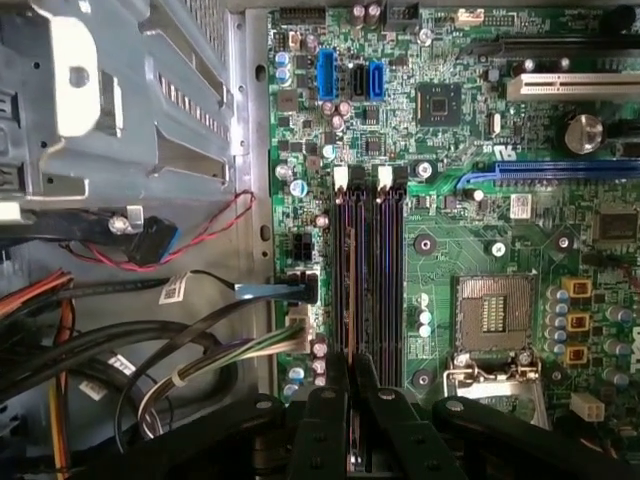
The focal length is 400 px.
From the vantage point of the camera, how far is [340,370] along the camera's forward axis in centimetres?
14.0

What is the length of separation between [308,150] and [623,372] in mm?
215

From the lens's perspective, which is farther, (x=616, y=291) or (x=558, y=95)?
(x=616, y=291)

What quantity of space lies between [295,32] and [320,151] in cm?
5.9

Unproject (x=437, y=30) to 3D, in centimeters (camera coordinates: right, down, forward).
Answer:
(5.9, -10.8, 19.9)

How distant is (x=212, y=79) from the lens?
16.5 centimetres

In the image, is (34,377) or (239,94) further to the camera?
(239,94)

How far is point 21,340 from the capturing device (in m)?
0.19

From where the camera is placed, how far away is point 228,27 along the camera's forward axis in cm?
20.6

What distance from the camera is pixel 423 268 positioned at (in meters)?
0.21

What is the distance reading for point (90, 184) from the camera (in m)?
0.07

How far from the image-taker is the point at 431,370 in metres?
0.22

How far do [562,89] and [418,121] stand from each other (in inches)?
2.72

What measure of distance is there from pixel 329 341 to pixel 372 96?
127 mm

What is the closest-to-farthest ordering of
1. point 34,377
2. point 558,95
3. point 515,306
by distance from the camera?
point 34,377
point 558,95
point 515,306

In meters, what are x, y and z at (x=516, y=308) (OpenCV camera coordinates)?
(0.107, 0.035, 0.214)

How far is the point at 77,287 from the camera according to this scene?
0.705 ft

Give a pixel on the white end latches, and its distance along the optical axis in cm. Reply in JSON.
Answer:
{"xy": [341, 178], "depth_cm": 18.7}
